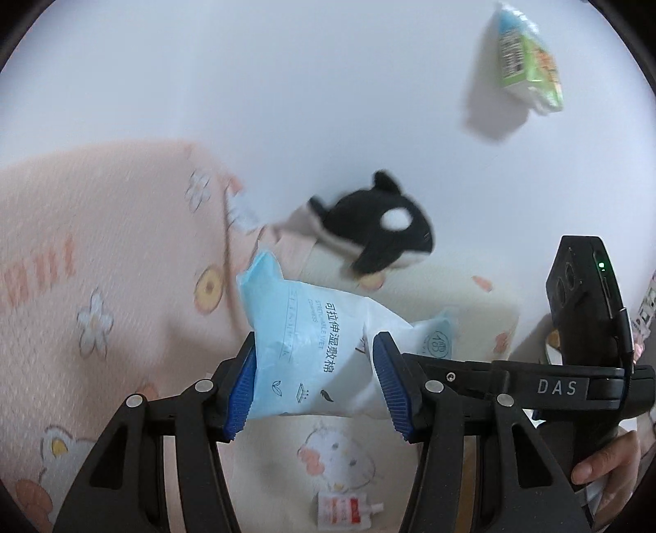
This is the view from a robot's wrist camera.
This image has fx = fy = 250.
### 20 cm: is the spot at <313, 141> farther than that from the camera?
Yes

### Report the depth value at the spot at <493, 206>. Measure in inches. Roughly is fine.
Around 18 in.

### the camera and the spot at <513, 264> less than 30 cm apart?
No

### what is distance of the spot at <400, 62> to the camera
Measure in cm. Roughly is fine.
About 33 cm from the camera.

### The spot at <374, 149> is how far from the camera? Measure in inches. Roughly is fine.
The spot at <374, 149> sits about 17 in away.

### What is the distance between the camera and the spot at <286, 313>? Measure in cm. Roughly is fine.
11 cm or so.

